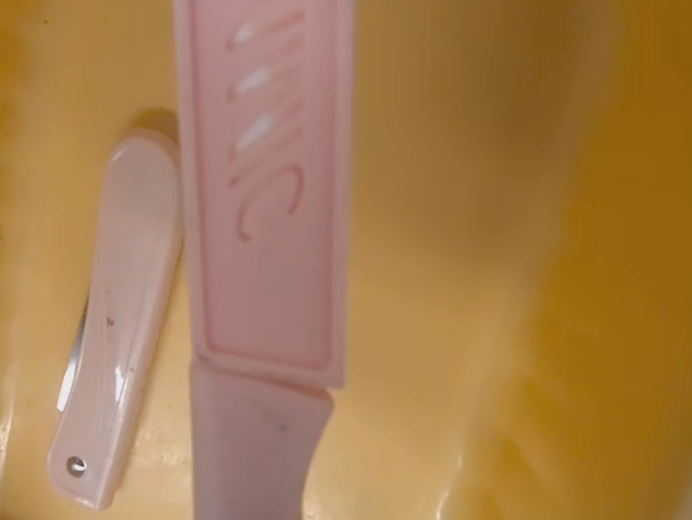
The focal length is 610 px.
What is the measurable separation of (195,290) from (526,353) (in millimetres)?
114

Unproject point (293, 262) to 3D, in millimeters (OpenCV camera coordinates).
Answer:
(-7, 0, 71)

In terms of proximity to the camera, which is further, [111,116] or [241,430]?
[111,116]

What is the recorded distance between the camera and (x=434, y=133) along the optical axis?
15.9 cm

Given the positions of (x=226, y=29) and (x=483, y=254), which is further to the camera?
(x=483, y=254)

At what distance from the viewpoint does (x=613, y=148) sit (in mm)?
150

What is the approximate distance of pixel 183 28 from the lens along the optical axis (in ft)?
0.21

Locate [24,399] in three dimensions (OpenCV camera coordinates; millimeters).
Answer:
(-98, 40, 173)

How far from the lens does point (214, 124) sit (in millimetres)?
67

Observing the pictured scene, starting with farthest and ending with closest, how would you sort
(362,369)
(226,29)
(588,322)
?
(362,369)
(588,322)
(226,29)

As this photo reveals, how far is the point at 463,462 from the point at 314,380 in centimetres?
11.2

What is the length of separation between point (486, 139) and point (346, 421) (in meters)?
0.08

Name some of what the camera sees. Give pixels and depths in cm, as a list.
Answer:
- long pink knife (264, 65): 6.6 cm

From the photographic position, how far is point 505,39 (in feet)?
0.51

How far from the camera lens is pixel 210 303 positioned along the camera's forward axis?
0.07 meters

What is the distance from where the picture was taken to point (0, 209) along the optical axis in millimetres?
158

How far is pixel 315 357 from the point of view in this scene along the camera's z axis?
0.07 meters

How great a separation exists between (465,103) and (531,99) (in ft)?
0.05
